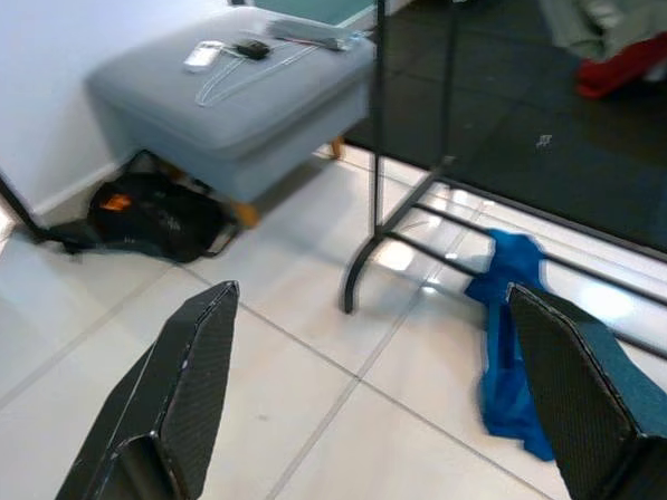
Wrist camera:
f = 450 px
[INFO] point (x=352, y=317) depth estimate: 98 centimetres
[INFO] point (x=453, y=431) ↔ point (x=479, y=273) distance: 30 centimetres
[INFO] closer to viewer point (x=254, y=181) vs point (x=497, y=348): point (x=497, y=348)
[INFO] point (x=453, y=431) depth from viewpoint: 81 centimetres
